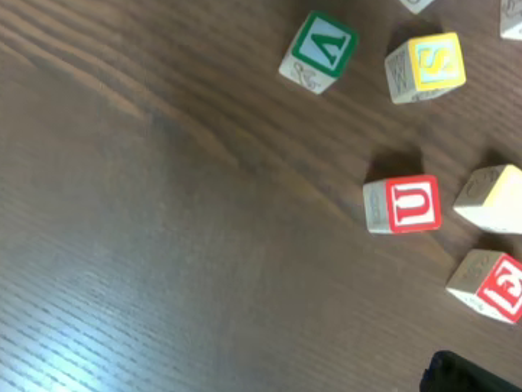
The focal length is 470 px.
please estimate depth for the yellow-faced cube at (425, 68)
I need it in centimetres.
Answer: 26.2 cm
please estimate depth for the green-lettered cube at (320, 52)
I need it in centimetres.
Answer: 26.0 cm
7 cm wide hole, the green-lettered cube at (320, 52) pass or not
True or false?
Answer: true
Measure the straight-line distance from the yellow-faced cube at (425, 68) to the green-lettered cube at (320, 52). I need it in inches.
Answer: 2.4 in
